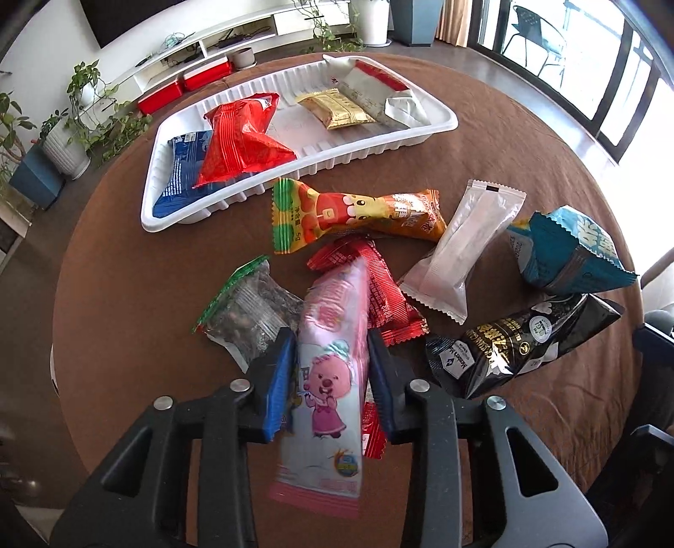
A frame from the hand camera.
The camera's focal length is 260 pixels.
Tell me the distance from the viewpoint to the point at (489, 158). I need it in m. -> 0.196 m or so.
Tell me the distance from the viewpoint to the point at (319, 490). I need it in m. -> 0.066 m or so.
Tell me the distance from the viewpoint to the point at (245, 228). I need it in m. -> 0.185 m or so.
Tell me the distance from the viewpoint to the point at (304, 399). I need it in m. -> 0.084 m or so.
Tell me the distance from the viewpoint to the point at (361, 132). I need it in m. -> 0.214 m or so.
